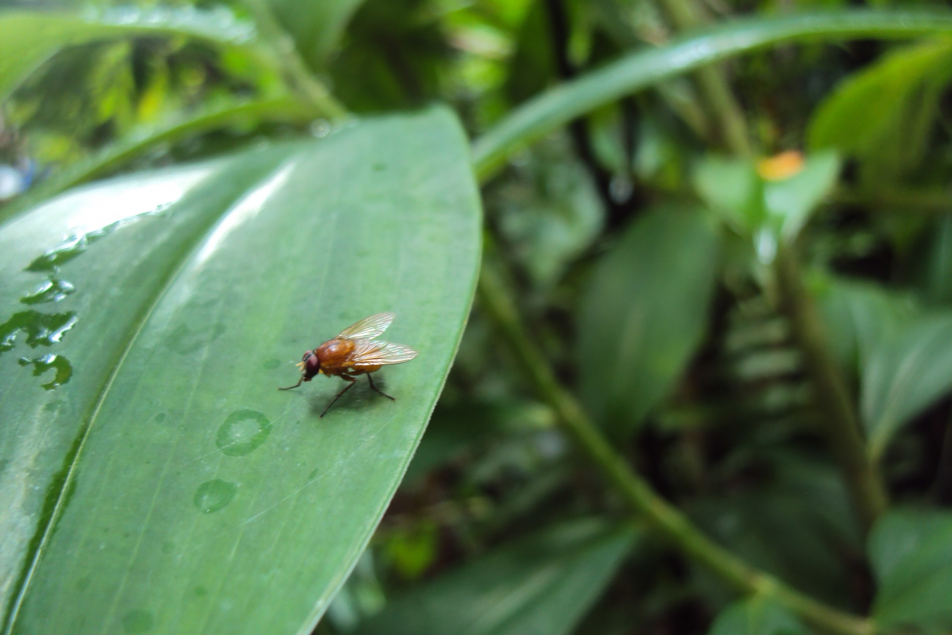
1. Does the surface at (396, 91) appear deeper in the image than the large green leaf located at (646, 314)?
yes
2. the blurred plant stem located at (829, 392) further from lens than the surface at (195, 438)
yes
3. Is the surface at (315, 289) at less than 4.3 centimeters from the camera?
no
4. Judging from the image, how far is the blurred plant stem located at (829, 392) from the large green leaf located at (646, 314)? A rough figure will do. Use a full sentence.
The 3D distance between the blurred plant stem located at (829, 392) and the large green leaf located at (646, 314) comes to 4 centimeters.
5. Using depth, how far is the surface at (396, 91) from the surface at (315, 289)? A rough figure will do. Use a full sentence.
In the real scene, the surface at (396, 91) and the surface at (315, 289) are separated by 17 centimeters, point to point.
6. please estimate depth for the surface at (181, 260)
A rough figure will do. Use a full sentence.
From where the picture was taken, the surface at (181, 260) is about 8 centimeters away.
